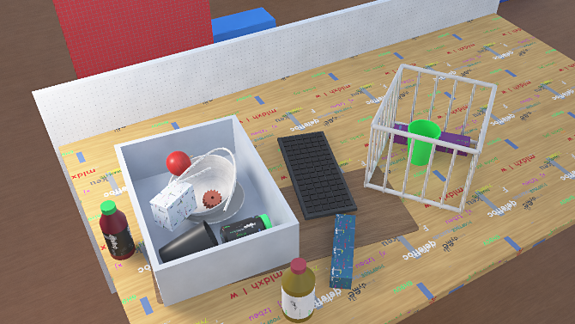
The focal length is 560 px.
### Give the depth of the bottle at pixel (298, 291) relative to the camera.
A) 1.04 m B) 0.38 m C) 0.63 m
A

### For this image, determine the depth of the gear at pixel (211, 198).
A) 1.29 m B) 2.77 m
A

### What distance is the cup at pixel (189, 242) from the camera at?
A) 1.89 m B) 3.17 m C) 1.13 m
C

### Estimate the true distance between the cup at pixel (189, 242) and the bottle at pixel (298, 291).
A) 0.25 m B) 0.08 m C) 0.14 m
A

